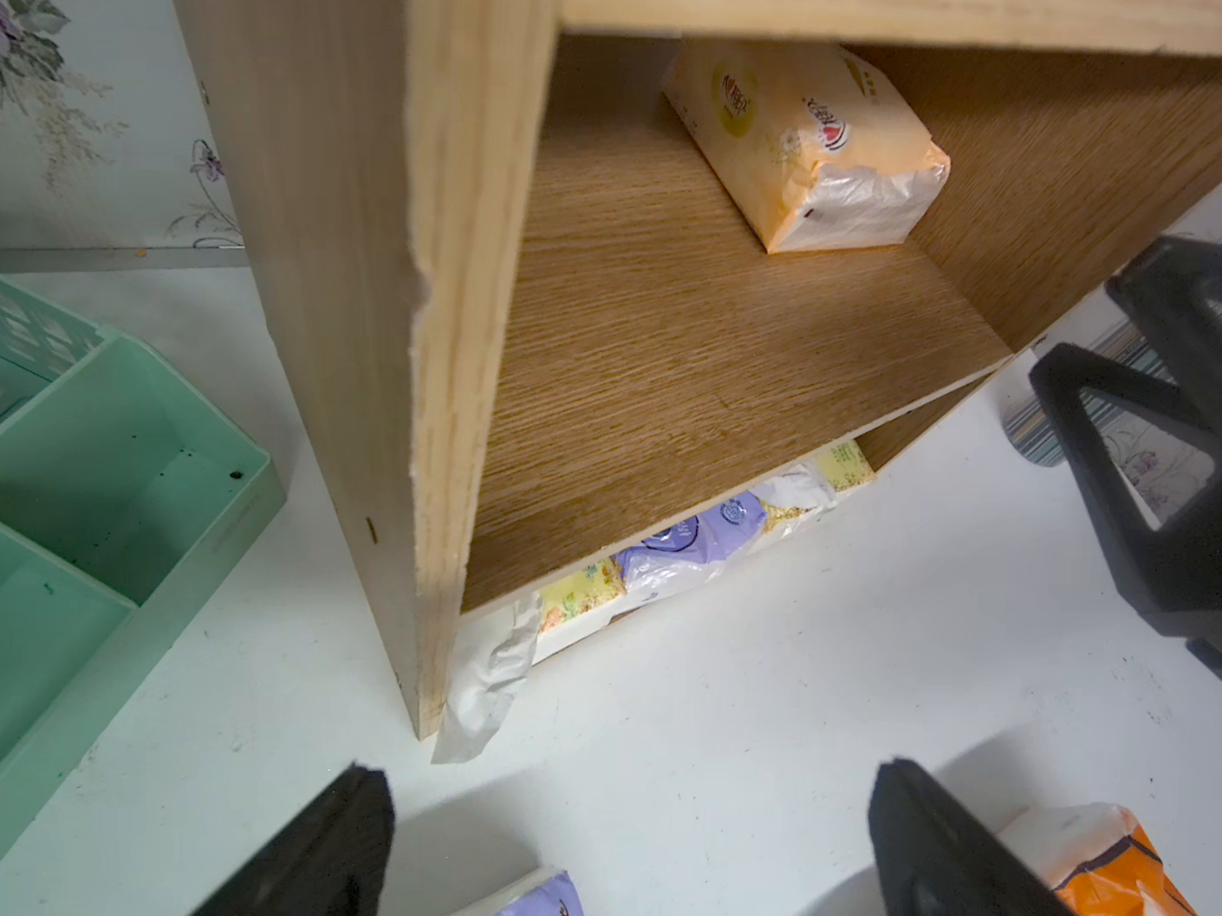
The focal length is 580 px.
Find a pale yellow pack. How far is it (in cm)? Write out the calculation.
Location: (828, 161)
Edges: (725, 186), (887, 78)
Size in the image = √((887 − 725)² + (186 − 78)²) = 195 px
Real size ≈ 8.9 cm
Depth = focal length × real size ÷ size in the image = 580 × 8.9 ÷ 195 = 26.5 cm
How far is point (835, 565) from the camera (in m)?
0.42
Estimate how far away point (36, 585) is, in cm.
25.5
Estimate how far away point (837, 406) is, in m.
0.24
